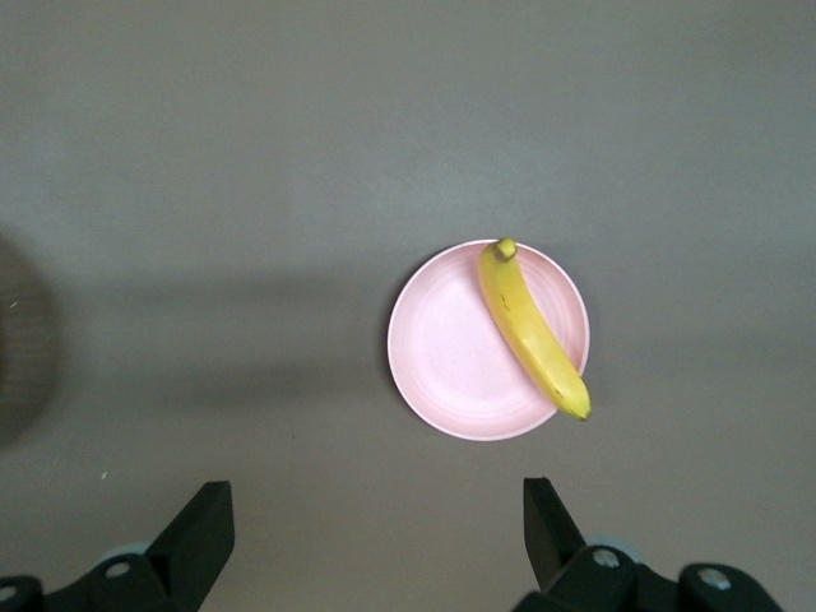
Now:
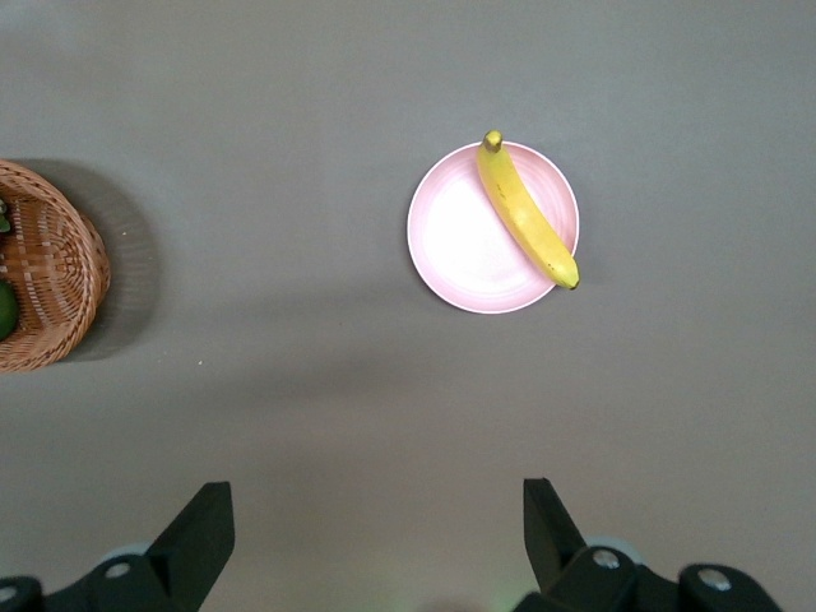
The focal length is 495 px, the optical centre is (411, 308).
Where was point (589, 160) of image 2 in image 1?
[602, 268]
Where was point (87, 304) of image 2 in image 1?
out of view
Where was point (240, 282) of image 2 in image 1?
[167, 378]
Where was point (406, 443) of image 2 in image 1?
[361, 583]
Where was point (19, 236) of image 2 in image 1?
out of view
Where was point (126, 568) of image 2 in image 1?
on the gripper
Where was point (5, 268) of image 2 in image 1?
out of view
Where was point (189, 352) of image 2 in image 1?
[89, 461]
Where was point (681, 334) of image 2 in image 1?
[685, 469]
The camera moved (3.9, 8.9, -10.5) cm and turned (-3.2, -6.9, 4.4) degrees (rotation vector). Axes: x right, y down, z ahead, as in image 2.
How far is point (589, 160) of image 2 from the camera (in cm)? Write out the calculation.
Same point in image 1: (602, 268)
Lens distortion: small
Corrected for the turn = (602, 268) rotated by (3.2, 6.9, -4.4) degrees = (671, 219)
Parallax in x = 671 - 589 = 82 px
Pixels from centre = 671 - 411 = 260 px
Depth = (focal length · move right - pixels from centre · move ahead) / parallax = (495 · 3.9 - 260 · (-10.5)) / 82 = (1930.5 - (-2730)) / 82 = 4660.5 / 82 = 56.8 cm
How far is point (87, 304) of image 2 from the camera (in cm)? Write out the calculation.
Same point in image 1: out of view, so can't triangulate
Depth by eye ≈ 54.9 cm
